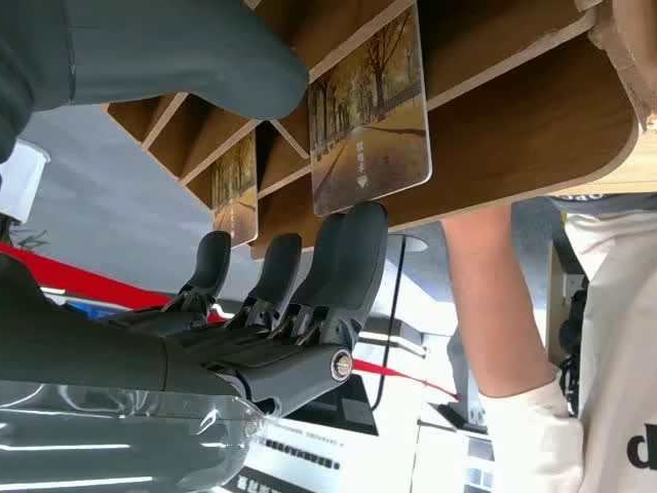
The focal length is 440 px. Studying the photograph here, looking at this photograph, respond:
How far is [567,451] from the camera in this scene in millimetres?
425

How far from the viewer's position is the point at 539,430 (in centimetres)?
42.4

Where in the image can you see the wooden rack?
(536, 134)

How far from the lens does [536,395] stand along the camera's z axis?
422 mm

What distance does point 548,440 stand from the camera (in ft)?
1.389

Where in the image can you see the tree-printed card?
(370, 113)
